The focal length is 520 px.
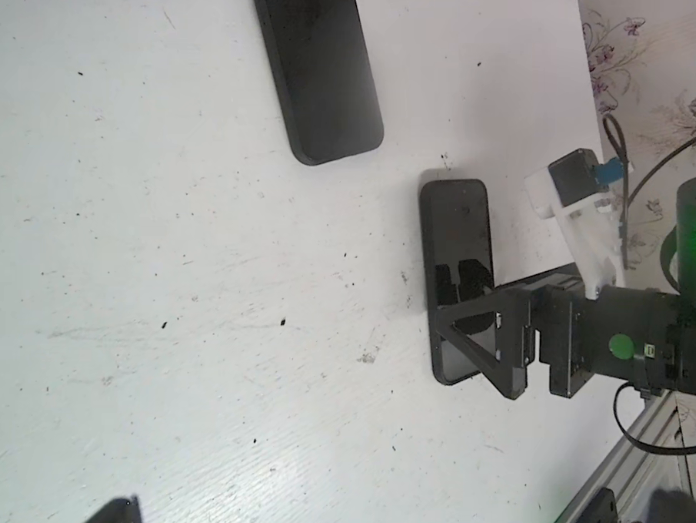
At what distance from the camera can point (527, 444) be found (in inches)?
18.92

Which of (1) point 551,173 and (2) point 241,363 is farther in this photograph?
(1) point 551,173

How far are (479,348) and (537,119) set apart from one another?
0.261 m

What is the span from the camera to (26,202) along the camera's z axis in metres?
0.249

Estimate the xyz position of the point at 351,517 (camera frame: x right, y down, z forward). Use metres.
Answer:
(0.005, 0.157, 0.357)

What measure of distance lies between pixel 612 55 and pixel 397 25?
397 millimetres

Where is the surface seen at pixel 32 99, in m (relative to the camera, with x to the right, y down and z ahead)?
(-0.143, -0.070, 0.250)

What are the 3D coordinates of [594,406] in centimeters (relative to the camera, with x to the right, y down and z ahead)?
(27.5, 14.8, 55.9)

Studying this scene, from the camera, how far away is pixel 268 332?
321 mm

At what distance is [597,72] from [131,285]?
2.063 feet

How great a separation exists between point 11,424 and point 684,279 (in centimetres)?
33.5

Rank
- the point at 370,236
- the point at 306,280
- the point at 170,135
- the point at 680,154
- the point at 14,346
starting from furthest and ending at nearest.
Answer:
the point at 680,154 → the point at 370,236 → the point at 306,280 → the point at 170,135 → the point at 14,346

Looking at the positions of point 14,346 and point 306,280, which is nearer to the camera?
point 14,346

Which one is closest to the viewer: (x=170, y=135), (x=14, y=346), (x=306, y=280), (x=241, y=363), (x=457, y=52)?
(x=14, y=346)

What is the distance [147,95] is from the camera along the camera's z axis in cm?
28.0

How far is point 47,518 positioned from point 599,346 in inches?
12.08

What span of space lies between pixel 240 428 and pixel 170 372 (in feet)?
0.172

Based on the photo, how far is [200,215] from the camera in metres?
0.297

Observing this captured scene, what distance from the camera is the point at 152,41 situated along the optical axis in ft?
0.922

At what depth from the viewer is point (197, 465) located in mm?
295

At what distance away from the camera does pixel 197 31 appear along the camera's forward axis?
11.62 inches

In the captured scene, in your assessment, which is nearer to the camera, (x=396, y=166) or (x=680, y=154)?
(x=396, y=166)

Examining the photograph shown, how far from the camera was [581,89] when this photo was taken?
558 millimetres
